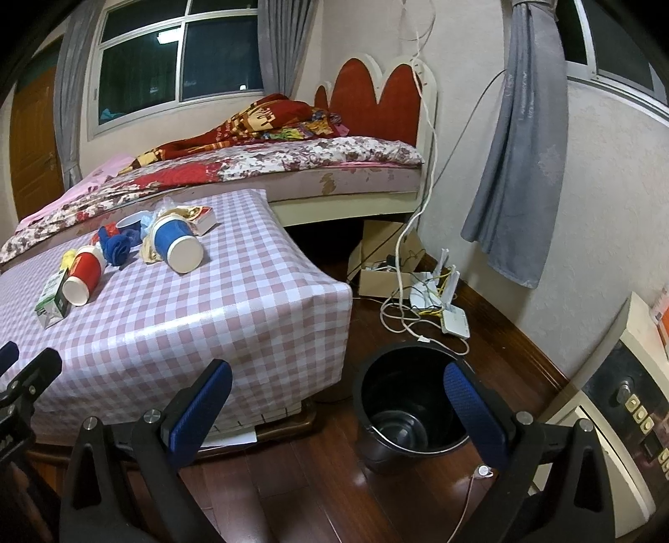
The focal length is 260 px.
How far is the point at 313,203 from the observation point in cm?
85.3

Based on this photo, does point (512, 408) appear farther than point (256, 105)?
No

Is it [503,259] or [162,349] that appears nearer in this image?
[162,349]

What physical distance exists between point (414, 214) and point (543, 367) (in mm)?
837

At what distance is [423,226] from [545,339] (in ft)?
2.381

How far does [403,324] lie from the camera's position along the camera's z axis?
86.0 cm

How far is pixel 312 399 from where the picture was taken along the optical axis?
51.3cm

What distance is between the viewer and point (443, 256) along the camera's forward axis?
0.990m

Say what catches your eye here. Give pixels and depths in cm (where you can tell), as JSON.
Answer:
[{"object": "black bin", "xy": [412, 412], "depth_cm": 55.9}, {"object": "cabinet", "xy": [619, 401]}, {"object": "cardboard box", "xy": [385, 267]}, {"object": "blue cup", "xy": [178, 244], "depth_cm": 28.3}, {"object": "grey curtain", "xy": [519, 167], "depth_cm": 47.7}, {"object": "router", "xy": [443, 301], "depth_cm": 89.9}]

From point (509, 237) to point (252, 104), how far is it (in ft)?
5.986

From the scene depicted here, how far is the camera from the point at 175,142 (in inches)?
50.28

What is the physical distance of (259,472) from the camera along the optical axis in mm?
445

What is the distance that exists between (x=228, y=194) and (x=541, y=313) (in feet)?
3.336

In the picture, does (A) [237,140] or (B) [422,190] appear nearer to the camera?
(B) [422,190]

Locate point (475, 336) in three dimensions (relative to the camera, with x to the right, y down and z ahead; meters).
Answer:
(0.500, 0.174, 0.820)

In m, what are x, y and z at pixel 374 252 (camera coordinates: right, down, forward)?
(0.167, -0.159, 1.126)

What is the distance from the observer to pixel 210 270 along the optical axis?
318mm

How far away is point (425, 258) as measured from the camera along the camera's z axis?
1.147 meters
